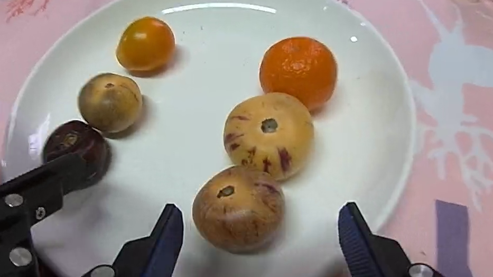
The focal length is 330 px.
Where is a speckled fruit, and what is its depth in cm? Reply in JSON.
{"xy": [238, 216], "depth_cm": 13.1}
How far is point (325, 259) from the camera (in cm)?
12.6
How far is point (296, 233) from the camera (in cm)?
15.4
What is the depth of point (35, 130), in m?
0.179
